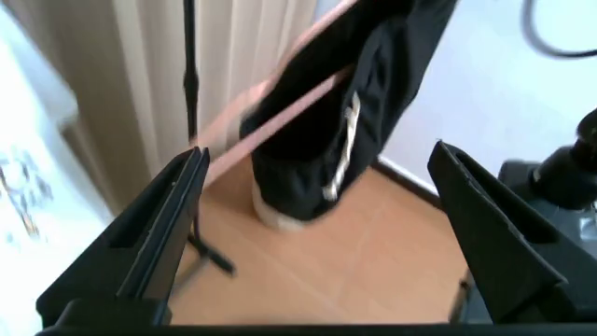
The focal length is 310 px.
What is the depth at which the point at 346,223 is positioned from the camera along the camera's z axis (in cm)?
149.5

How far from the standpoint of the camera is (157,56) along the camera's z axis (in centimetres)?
84.6

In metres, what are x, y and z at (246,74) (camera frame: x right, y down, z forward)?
(-0.214, -0.381, 1.245)

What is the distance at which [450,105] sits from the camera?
1330 millimetres

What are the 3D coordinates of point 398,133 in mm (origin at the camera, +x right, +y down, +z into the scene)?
(505, -173, 1543)

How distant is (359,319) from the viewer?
47.33 inches

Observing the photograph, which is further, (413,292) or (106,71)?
(413,292)

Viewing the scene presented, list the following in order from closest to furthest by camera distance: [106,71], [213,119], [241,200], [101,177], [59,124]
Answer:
[59,124] < [106,71] < [101,177] < [213,119] < [241,200]

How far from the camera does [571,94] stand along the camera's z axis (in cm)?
107.2

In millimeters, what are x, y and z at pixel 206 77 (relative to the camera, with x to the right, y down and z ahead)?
(-324, -316, 1064)

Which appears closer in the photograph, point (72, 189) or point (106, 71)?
point (72, 189)

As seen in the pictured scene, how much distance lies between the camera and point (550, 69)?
1.06 m

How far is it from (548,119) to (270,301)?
1.27 m

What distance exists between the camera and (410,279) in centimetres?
137.4

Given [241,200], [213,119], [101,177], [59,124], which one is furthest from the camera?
[241,200]

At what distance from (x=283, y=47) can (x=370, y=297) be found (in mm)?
1172

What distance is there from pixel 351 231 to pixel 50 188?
1.20 metres

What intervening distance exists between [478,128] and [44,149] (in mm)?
1461

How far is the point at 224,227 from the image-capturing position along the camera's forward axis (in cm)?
133.3

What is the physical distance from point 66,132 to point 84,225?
207mm

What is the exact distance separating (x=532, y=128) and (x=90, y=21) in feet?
4.84

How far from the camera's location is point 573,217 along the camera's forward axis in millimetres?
467

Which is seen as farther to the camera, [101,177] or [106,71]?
[101,177]
